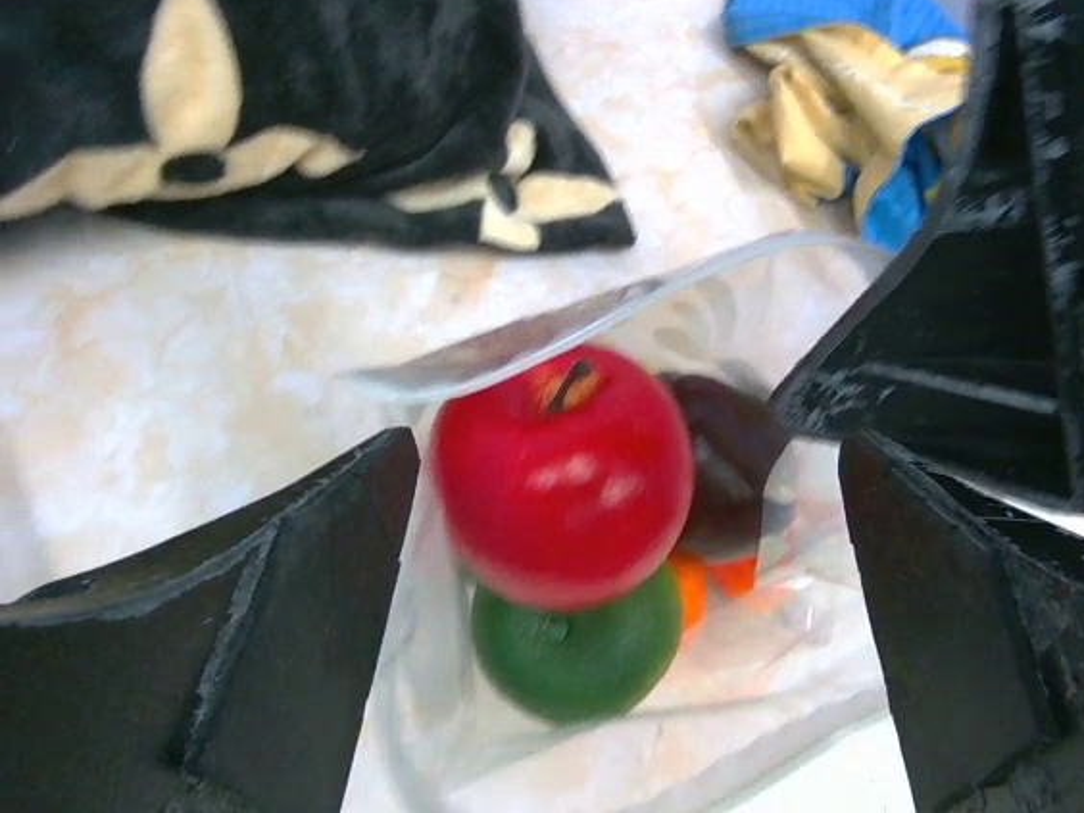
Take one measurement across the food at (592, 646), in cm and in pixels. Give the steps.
True size: about 6.8 cm
Edge pixels: (478, 660), (679, 637)
Apparent size = sqrt((679 - 478)^2 + (660 - 637)^2) = 202 px
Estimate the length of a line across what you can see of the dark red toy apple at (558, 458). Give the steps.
True size: about 6.8 cm
Edge pixels: (522, 373), (616, 594)
Apparent size = sqrt((616 - 522)^2 + (594 - 373)^2) = 240 px
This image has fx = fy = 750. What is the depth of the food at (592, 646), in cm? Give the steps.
Depth = focal length * true size / apparent size = 750 * 6.8 / 202 = 25.2 cm
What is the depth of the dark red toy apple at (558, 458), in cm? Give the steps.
Depth = focal length * true size / apparent size = 750 * 6.8 / 240 = 21.2 cm
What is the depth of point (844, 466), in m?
0.147
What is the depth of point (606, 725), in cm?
33.9
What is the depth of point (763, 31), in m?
0.577
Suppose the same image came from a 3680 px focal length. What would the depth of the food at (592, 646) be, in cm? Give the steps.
Depth = focal length * true size / apparent size = 3680 * 6.8 / 202 = 123.9 cm
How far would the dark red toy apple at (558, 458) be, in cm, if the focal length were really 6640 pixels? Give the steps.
Depth = focal length * true size / apparent size = 6640 * 6.8 / 240 = 188.1 cm
